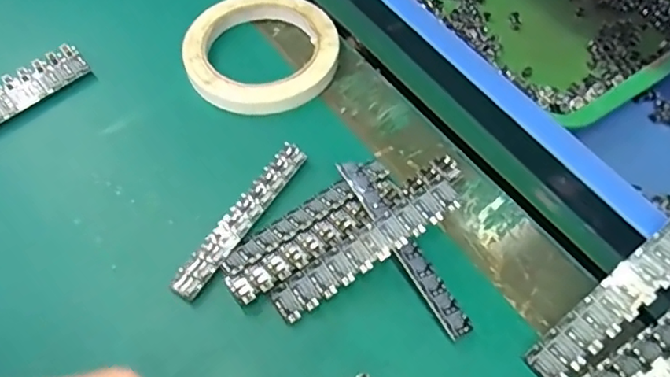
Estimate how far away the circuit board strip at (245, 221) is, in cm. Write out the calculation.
Edge pixels: (298, 147), (177, 295)
True size ≈ 10.8 cm
Apparent size = sqrt((298 - 177)^2 + (295 - 147)^2) = 191 px
Focal length ≈ 590 px
Depth = focal length * true size / apparent size = 590 * 10.8 / 191 = 33.4 cm
